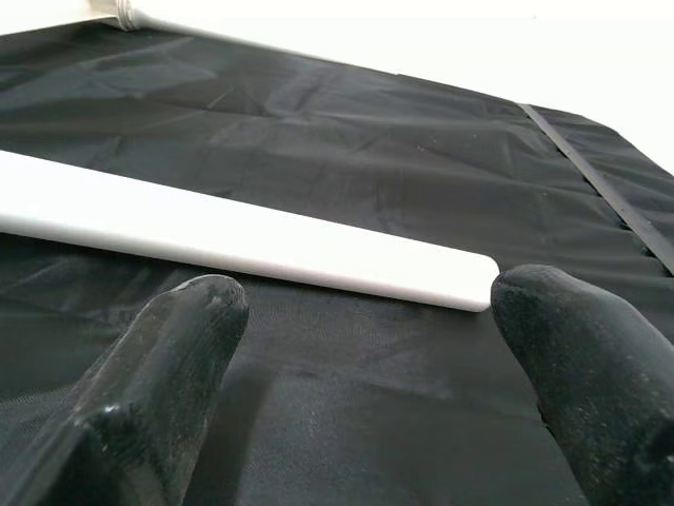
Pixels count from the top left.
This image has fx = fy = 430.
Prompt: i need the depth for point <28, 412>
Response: 4.6 inches

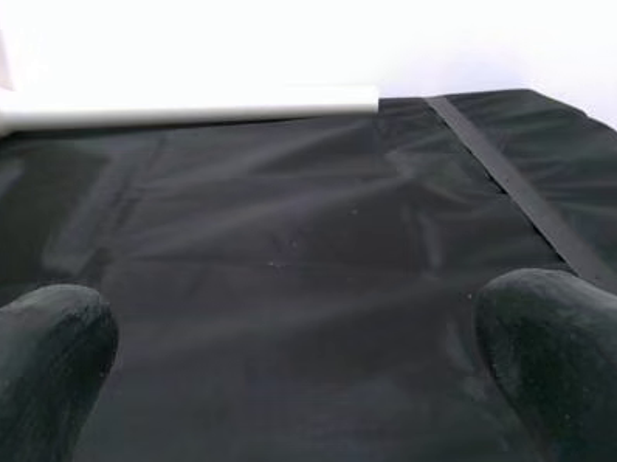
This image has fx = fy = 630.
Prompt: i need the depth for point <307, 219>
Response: 15.2 inches

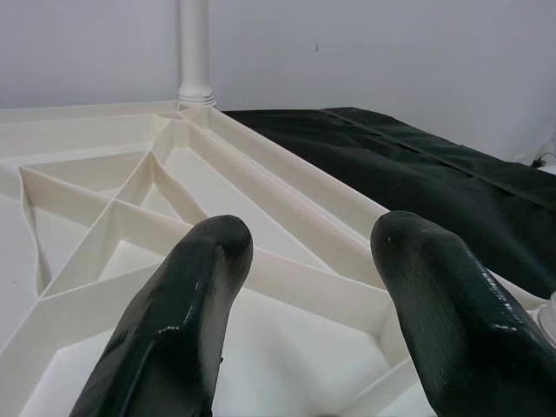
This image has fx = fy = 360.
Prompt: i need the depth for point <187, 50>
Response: 18.7 inches

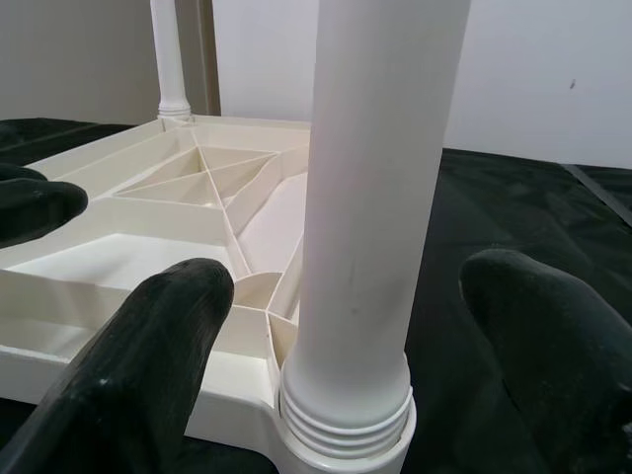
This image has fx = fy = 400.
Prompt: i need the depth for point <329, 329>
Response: 5.0 inches

